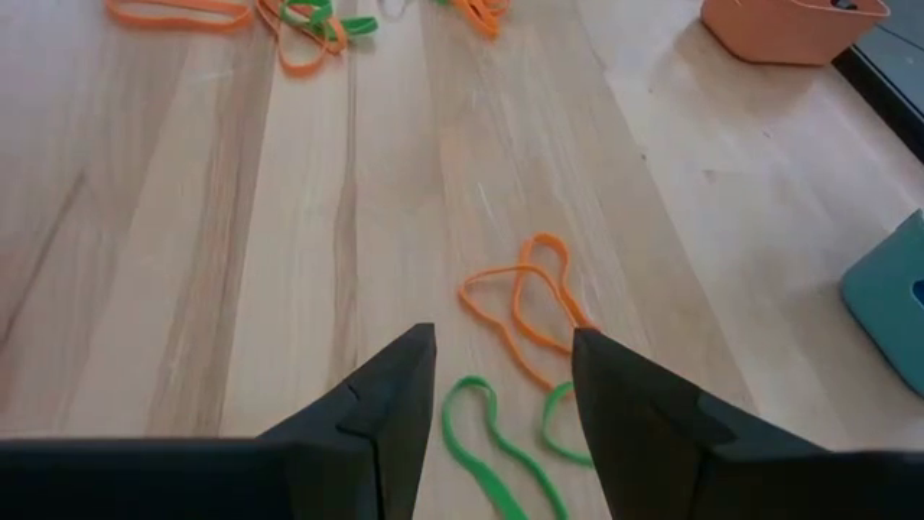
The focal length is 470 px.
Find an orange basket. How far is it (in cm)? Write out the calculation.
Location: (771, 31)
Opposite edges: (713, 32), (864, 32)
Apparent size = 864 - 713 = 151 px
Actual size ≈ 14.1 cm
Distance from the camera = focal length × actual size / apparent size = 470 × 14.1 / 151 = 43.9 cm
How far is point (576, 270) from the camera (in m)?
0.242
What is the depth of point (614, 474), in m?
0.083
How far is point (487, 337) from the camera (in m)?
0.207
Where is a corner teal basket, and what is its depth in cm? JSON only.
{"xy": [884, 282], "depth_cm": 25.2}
